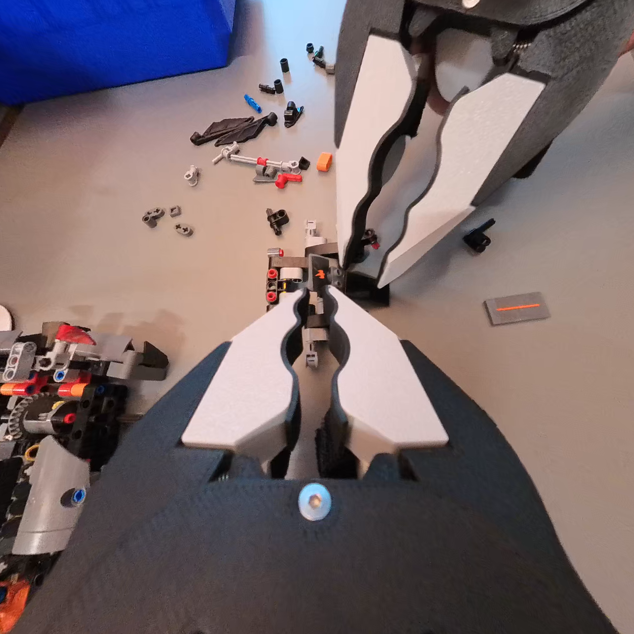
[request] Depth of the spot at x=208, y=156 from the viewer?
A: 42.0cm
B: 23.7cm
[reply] B
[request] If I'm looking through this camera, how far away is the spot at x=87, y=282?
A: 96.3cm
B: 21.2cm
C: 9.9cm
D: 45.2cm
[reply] B
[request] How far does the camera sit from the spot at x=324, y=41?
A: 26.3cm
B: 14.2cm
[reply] A
